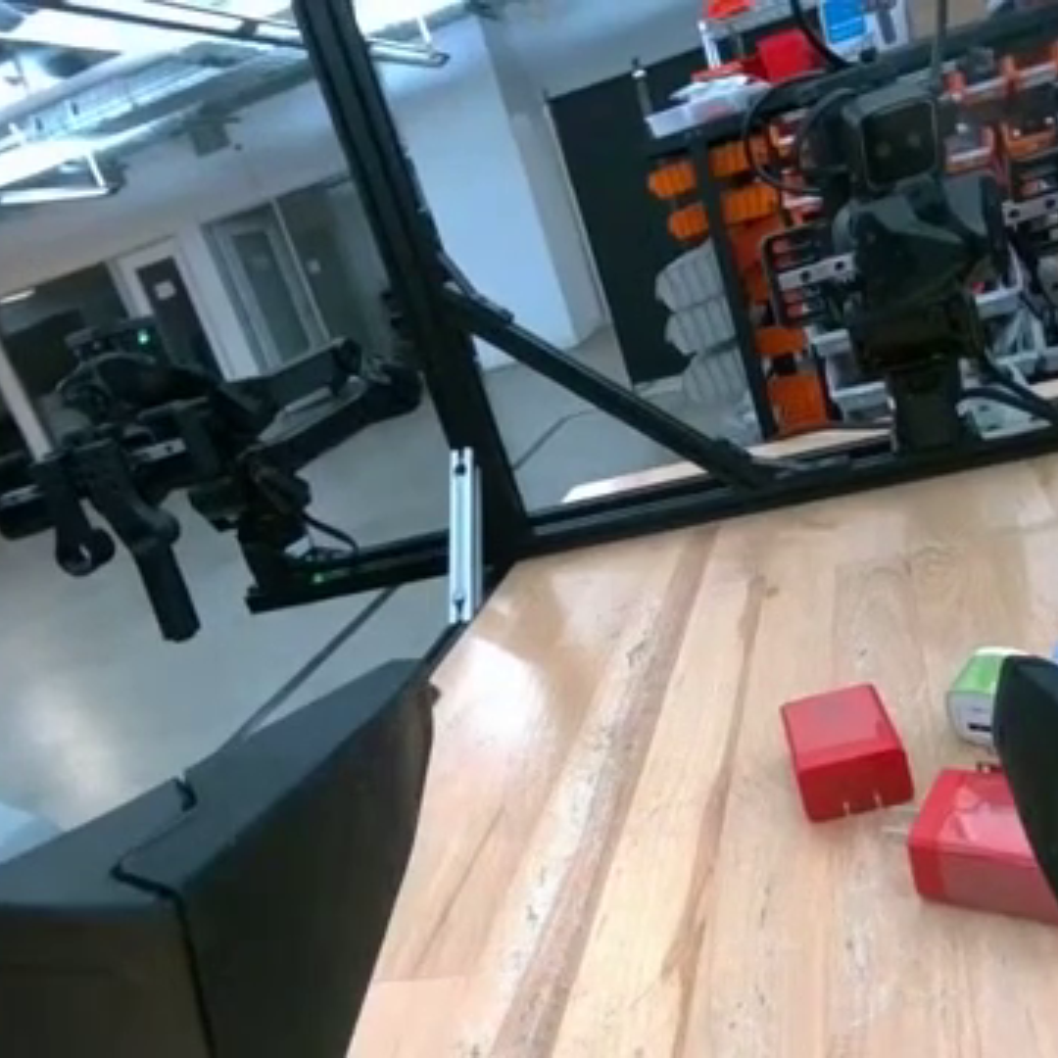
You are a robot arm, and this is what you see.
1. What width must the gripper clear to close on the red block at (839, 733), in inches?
Best guess: 1.7 in.
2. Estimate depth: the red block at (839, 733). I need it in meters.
It's 0.396 m away.
